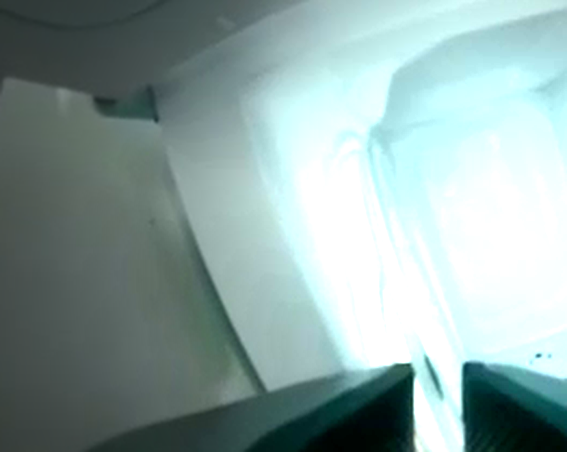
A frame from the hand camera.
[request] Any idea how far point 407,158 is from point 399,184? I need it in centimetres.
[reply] 3.0 cm
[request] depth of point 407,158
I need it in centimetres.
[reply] 32.1 cm
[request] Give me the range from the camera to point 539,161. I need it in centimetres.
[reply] 25.6 cm
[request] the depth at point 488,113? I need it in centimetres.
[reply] 27.4 cm
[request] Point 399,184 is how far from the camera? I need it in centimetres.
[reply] 32.7 cm
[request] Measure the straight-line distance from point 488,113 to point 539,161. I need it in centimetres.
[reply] 7.6 cm
